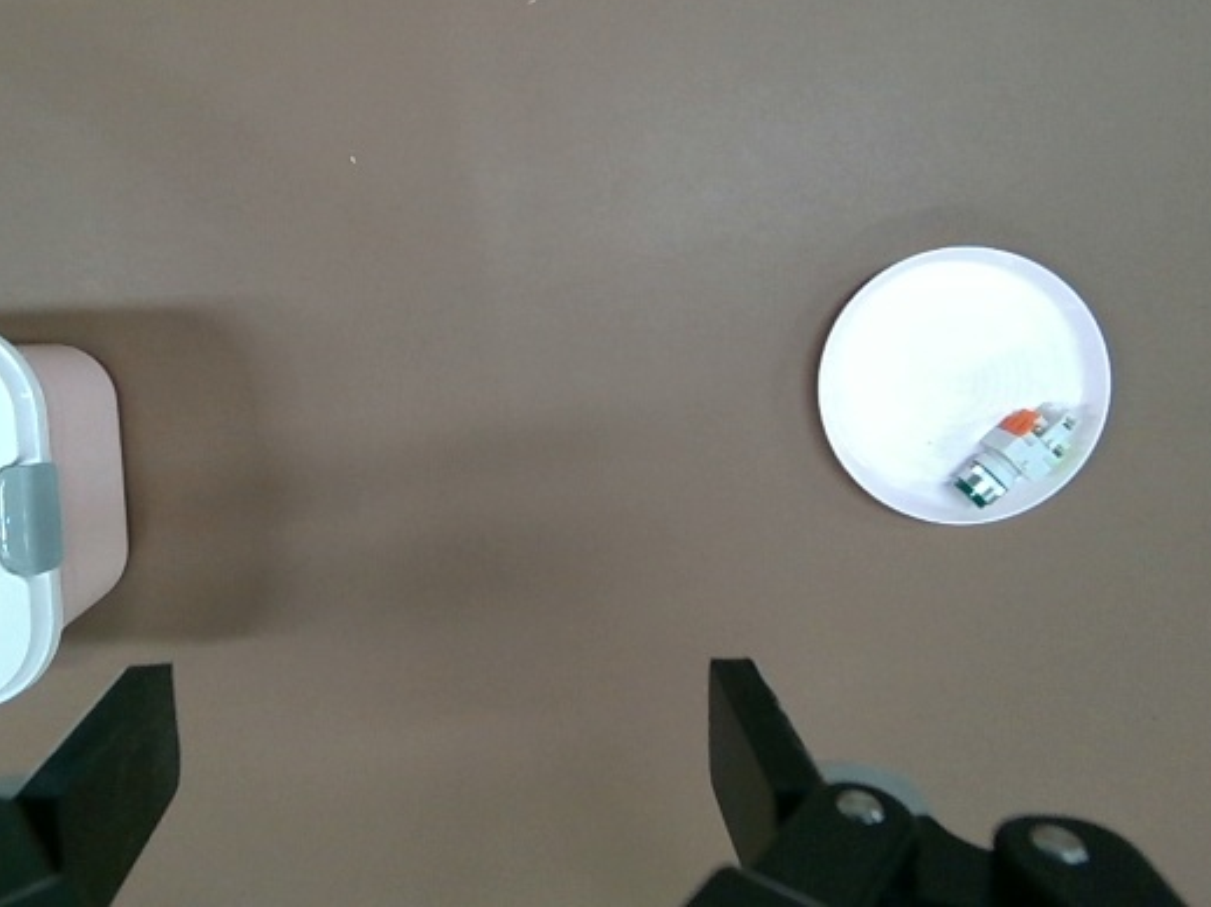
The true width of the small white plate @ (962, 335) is 0.19 m.
